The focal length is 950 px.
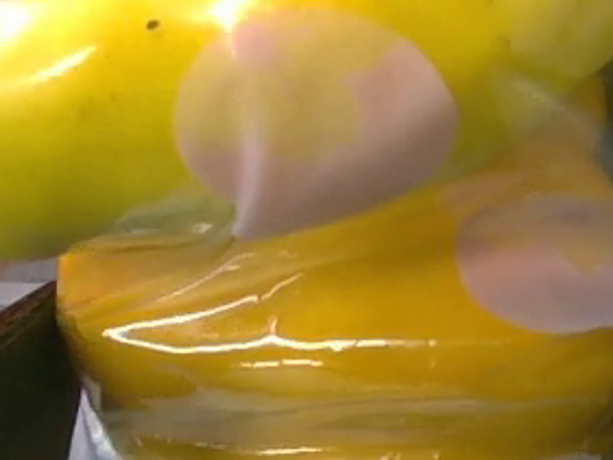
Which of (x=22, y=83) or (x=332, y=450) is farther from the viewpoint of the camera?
(x=332, y=450)

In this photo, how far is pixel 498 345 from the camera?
100 mm

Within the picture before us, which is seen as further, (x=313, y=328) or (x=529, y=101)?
(x=313, y=328)

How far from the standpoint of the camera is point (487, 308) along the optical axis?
0.327ft

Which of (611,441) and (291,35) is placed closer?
(291,35)

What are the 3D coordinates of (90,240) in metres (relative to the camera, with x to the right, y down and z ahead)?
(-0.022, 0.001, 0.098)

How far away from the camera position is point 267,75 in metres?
0.077

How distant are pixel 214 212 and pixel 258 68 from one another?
18 millimetres

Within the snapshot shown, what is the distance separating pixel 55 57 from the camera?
81 millimetres

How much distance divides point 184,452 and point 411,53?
62mm

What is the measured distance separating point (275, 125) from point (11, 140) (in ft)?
0.081

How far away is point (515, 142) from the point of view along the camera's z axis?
84mm

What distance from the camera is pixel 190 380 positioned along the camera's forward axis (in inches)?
4.26

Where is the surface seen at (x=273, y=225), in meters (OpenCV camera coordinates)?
(-0.003, 0.000, 0.088)

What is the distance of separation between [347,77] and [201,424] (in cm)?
5.3

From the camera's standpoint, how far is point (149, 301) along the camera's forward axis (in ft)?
0.352

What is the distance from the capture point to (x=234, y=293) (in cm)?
10.3

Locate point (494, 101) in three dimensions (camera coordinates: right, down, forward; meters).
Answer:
(0.016, -0.011, 0.078)

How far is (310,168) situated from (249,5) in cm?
1.5

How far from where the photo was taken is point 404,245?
9.9cm
